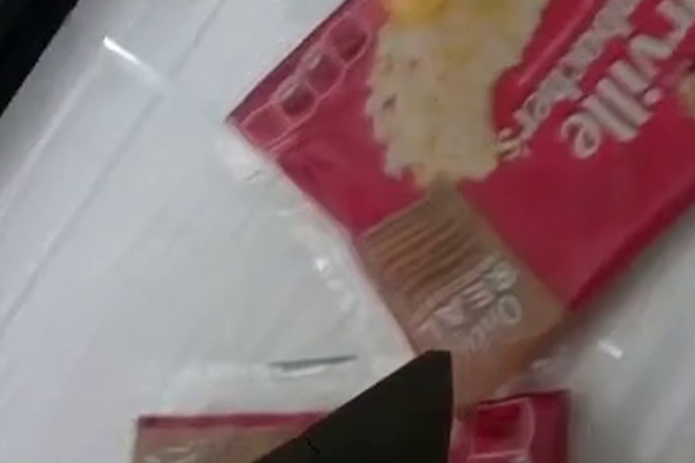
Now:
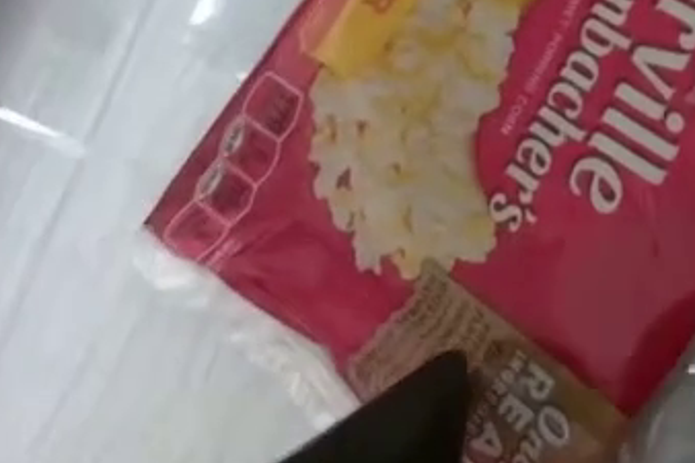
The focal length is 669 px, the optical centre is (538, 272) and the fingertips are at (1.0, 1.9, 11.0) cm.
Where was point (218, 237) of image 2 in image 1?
[283, 133]
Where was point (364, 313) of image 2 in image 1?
[381, 206]
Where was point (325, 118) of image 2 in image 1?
[386, 54]
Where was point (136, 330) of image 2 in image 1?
[202, 203]
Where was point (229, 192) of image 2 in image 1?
[298, 100]
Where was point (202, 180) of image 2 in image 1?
[280, 87]
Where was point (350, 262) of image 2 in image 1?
[379, 167]
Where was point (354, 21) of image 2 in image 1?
out of view
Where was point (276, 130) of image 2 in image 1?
[345, 58]
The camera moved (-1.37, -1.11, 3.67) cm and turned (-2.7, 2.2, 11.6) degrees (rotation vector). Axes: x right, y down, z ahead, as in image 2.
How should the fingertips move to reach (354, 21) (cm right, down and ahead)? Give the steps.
In image 1: out of view, so can't triangulate
Depth by eye ≈ 11.4 cm
Right of the camera = (x - centre x) * depth / focal length = (354 - 538) * 11.4 / 669 = -3.1 cm
Down from the camera = (y - centre y) * depth / focal length = (21 - 272) * 11.4 / 669 = -4.3 cm
From the fingertips = (right, down, depth) - fingertips = (-3.1, -4.3, 11.4) - (1.0, 1.9, 11.0) = (-4.1, -6.2, 0.4) cm
Between the fingers? no
